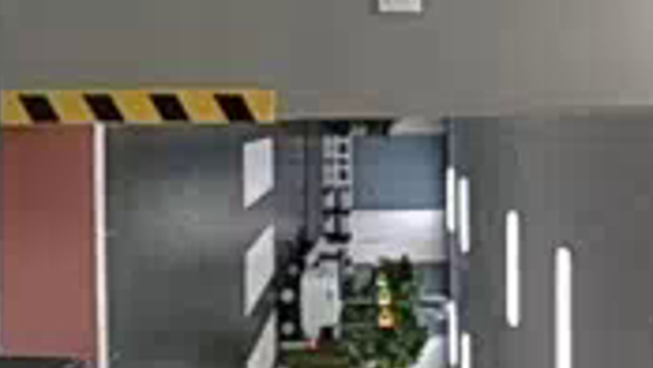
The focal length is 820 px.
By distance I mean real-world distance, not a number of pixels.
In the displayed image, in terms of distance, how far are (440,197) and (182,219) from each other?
6.75 meters

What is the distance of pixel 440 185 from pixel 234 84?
29.497 feet

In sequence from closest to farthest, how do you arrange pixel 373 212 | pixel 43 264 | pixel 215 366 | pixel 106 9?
pixel 106 9 < pixel 43 264 < pixel 215 366 < pixel 373 212

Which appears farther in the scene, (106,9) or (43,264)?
(43,264)

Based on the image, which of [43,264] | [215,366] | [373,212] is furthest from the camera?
[373,212]

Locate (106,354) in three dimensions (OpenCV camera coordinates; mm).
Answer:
(-899, 700, 3503)

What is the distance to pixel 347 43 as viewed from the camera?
2308 mm

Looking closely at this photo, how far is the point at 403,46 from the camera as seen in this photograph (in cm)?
229.8

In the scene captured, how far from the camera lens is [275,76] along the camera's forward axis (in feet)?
7.64

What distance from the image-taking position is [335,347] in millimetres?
9406

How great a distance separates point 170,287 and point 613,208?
2.92 meters

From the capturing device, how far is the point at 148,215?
4.13 m

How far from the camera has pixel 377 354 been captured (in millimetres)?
9546

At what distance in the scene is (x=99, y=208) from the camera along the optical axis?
11.248ft

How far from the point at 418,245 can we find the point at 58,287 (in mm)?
8524

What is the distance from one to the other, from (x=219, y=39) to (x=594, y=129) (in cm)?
407.8

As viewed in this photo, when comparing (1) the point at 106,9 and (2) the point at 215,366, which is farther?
(2) the point at 215,366

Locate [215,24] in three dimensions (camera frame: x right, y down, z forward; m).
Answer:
(-0.313, -0.460, 2.329)

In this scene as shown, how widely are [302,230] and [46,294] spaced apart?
8.67 meters

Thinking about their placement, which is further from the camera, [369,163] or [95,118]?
[369,163]

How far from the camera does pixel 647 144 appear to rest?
464.6 cm

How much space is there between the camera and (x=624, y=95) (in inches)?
88.95

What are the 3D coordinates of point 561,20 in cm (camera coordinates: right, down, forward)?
(67.5, -47.0, 226.2)
